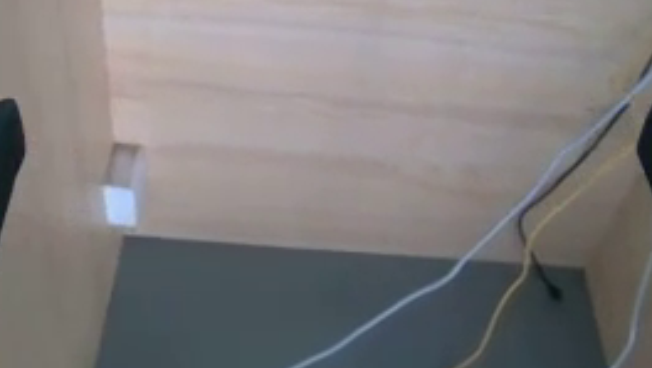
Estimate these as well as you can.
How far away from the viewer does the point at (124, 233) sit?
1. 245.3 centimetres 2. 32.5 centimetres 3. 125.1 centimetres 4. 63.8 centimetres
3. 125.1 centimetres
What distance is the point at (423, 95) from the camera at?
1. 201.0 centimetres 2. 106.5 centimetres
2. 106.5 centimetres
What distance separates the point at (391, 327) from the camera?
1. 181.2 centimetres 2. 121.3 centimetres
2. 121.3 centimetres
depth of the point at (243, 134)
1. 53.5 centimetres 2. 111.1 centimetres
2. 111.1 centimetres
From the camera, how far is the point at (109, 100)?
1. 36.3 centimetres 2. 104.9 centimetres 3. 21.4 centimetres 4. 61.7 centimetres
2. 104.9 centimetres
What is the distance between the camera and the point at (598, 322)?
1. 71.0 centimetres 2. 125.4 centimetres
2. 125.4 centimetres
